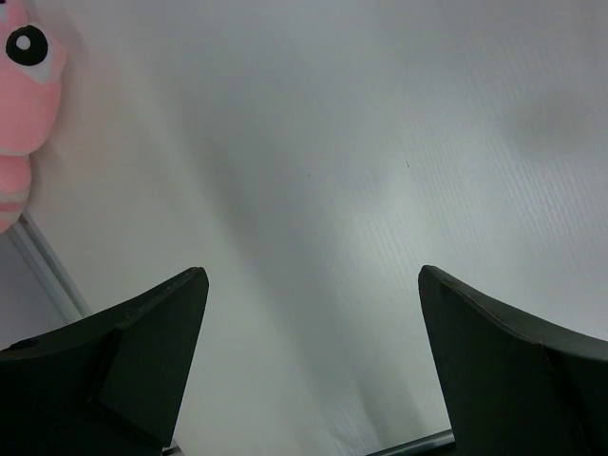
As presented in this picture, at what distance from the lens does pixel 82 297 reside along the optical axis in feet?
1.247

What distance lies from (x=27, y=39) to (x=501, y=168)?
373 millimetres

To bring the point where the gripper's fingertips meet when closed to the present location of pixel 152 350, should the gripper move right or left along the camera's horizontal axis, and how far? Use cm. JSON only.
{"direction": "left", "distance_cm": 4.3}

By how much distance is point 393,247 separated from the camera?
0.338 metres

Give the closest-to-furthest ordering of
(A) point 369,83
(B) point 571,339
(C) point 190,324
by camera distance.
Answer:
(B) point 571,339 → (C) point 190,324 → (A) point 369,83

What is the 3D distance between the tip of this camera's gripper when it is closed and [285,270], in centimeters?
20.6

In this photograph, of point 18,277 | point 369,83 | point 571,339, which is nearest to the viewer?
point 571,339

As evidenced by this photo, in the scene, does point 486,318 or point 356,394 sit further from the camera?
point 356,394

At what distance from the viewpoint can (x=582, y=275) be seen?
0.330m

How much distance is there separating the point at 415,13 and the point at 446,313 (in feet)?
0.864

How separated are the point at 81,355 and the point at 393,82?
0.297 metres

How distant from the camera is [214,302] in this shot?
0.368m

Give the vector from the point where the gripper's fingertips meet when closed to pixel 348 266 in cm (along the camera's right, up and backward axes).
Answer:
(3.6, -1.6, -19.7)

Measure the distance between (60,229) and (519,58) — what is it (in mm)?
440

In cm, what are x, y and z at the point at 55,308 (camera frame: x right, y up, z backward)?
(-26.7, -8.4, -38.7)

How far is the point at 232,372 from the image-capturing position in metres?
0.387

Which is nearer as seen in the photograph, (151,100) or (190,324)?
(190,324)

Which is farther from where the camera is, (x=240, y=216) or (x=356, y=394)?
(x=356, y=394)

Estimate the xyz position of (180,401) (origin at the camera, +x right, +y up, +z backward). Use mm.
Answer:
(-43, -57, -122)

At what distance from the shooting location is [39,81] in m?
0.273

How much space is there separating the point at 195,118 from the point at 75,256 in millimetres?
188

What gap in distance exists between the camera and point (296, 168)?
0.328 meters

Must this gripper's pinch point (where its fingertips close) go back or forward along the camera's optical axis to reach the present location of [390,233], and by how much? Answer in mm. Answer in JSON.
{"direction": "forward", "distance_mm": 186}

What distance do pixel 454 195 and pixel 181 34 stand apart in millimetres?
269

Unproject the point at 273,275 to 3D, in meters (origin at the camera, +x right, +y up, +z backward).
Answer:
(-0.034, -0.045, -0.356)

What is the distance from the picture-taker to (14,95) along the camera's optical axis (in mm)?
271

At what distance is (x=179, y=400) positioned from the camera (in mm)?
121
